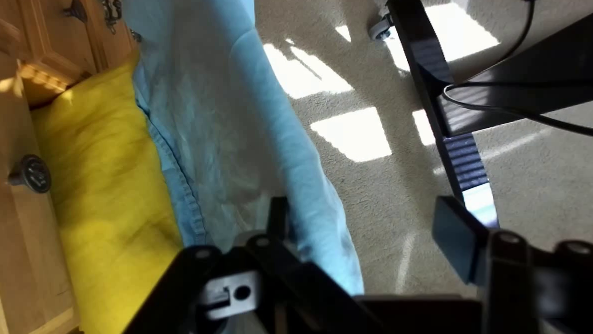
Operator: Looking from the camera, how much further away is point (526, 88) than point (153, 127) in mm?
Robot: 194 mm
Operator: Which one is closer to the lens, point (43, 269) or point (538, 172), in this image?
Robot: point (43, 269)
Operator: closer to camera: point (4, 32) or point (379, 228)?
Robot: point (4, 32)
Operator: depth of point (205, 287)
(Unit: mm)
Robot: 100 mm
